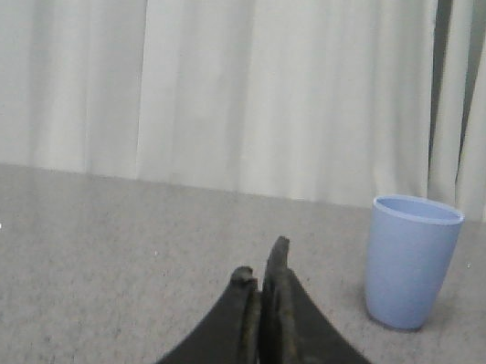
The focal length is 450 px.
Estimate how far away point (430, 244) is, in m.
0.37
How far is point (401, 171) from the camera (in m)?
0.80
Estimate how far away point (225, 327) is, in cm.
8.7
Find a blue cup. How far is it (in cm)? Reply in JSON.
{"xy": [412, 229], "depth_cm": 37.1}
